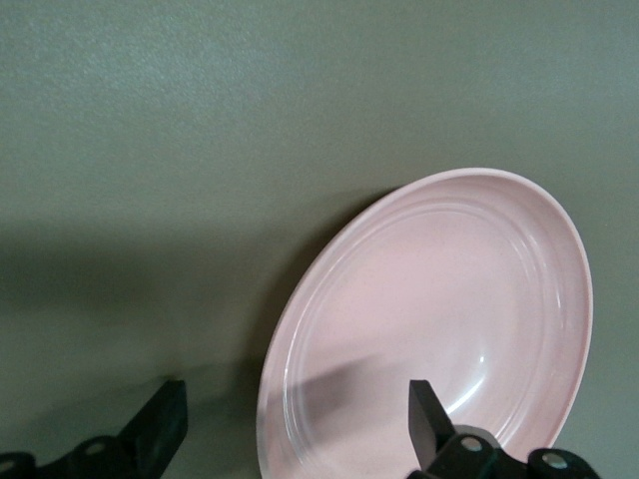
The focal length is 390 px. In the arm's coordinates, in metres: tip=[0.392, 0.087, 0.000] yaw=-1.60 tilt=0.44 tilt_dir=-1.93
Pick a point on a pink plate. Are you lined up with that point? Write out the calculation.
Pink plate: at (455, 286)
Going straight down, the gripper lands at: (298, 390)
Gap right in the picture ≈ 0.090 m
Gap up in the picture ≈ 0.030 m
Picture right, in the arm's axes = (cos(yaw), sin(yaw)) = (cos(-1.60), sin(-1.60)) = (-0.029, -1.000)
Picture up, in the arm's axes = (-sin(yaw), cos(yaw)) = (1.000, -0.029)
Move = gap right · picture right + gap up · picture up = 0.090 · (-0.029, -1.000) + 0.030 · (1.000, -0.029) = (0.027, -0.091) m
Target = tip + move = (0.392, 0.087) + (0.027, -0.091) = (0.419, -0.004) m
Length of the move = √(0.027² + (-0.091)²) = 0.095 m
Lined up (within 0.02 m)? 0.095 ≥ 0.02, so no
